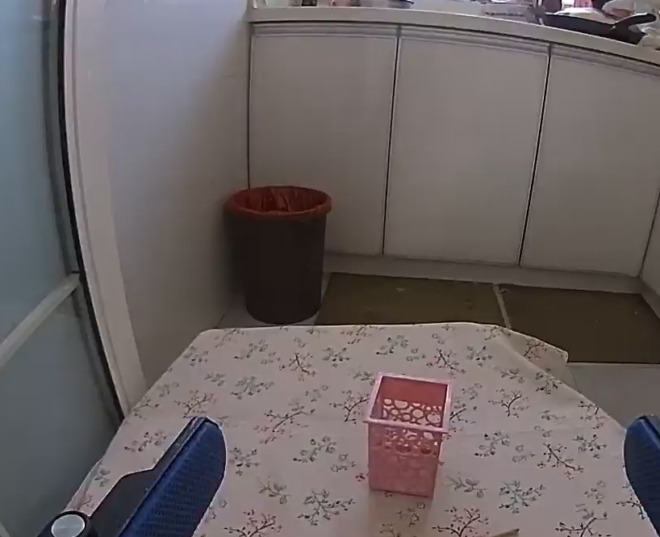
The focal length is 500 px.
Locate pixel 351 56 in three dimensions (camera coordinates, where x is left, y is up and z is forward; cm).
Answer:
(-3.8, 54.6, 121.2)

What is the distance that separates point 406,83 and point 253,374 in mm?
887

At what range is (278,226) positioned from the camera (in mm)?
1131

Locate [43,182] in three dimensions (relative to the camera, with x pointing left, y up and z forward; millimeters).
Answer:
(298, 88, 444)

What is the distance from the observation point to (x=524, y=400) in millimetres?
588

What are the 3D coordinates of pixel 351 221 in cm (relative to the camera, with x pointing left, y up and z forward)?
(-5.9, 13.2, 140.8)

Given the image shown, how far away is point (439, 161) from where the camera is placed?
4.232ft

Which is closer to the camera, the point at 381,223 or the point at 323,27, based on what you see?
the point at 323,27

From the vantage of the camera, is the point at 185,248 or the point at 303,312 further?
the point at 303,312

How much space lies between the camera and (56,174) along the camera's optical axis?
0.46 metres

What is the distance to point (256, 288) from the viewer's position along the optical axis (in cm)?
123.8

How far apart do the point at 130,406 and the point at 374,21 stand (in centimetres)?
104.2

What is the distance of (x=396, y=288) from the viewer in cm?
141.6

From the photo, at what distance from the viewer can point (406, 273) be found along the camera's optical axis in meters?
1.46

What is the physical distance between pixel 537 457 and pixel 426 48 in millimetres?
1031

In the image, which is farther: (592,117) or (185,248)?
(592,117)

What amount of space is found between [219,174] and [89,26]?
2.446ft

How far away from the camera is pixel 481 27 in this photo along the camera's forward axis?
3.650 ft

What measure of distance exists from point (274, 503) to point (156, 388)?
0.25 meters

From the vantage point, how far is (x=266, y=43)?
4.046 ft

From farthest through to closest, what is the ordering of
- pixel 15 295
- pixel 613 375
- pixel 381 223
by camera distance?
pixel 381 223
pixel 613 375
pixel 15 295

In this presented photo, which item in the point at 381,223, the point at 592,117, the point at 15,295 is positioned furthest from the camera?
the point at 381,223

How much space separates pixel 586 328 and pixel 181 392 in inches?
41.94
